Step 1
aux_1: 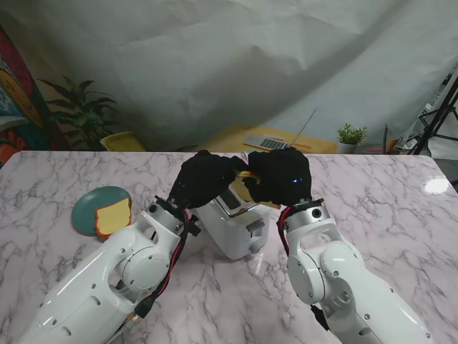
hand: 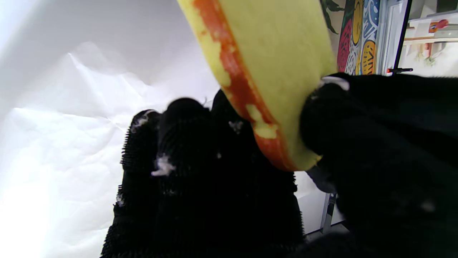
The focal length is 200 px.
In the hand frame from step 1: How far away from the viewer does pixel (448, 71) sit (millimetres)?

2398

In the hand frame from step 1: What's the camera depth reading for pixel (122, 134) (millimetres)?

596

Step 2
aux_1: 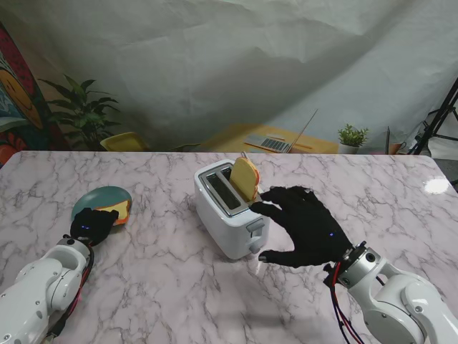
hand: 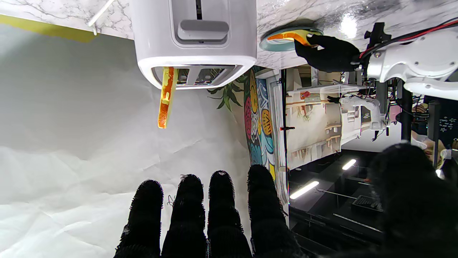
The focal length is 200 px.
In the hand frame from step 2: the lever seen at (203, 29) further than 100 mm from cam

Yes.

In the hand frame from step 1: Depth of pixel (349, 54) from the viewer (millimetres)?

947

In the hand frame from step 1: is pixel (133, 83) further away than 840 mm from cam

No.

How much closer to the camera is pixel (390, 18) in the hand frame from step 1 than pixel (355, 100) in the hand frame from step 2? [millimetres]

1768

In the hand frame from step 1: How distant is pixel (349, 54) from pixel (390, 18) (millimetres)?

323

